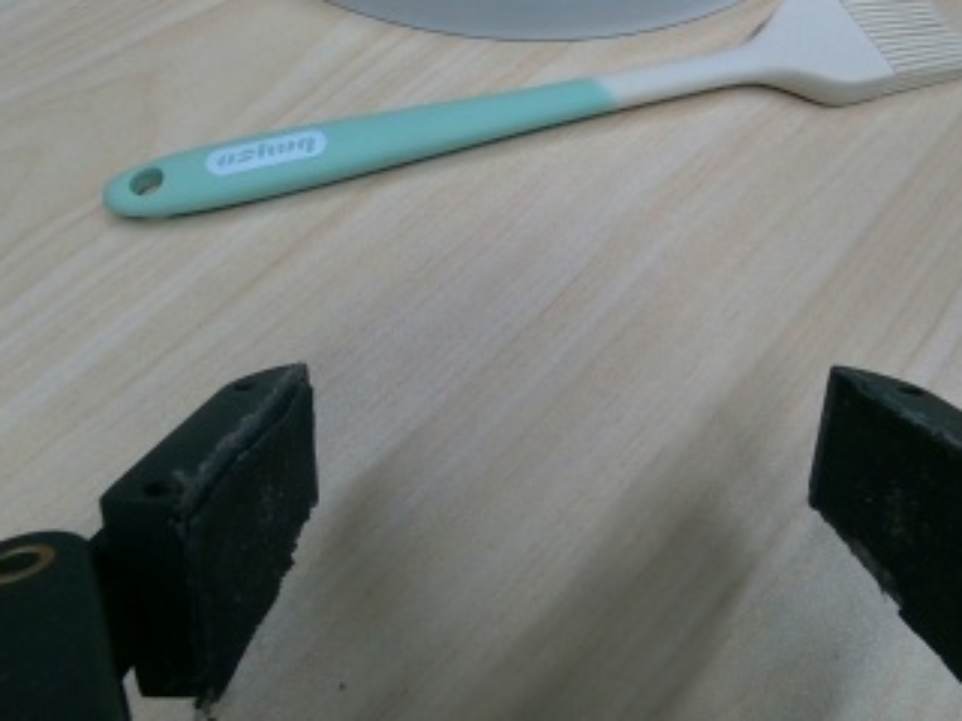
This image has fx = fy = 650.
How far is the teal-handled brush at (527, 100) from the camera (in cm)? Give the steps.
Real span ≈ 19.3 cm
Opposite edges: (148, 163), (952, 30)
Span in the image = √((952 - 148)² + (163 - 30)²) = 815 px
Depth = focal length · real span / span in the image = 650 · 19.3 / 815 = 15.4 cm
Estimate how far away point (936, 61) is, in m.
0.16
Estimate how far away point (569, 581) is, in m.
0.11
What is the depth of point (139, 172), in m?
0.13
